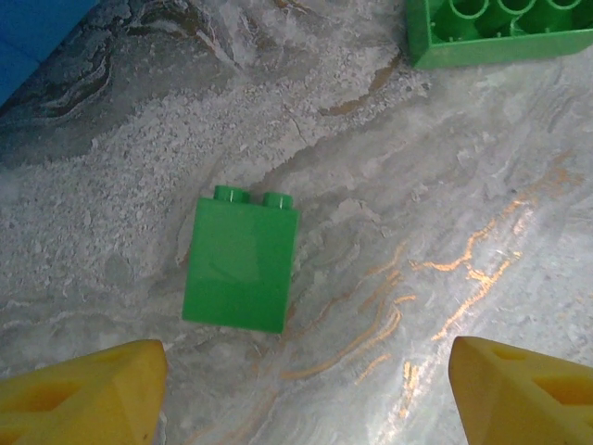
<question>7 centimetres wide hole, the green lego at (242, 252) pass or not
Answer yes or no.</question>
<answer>yes</answer>
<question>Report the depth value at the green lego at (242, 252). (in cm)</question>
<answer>11.1 centimetres</answer>
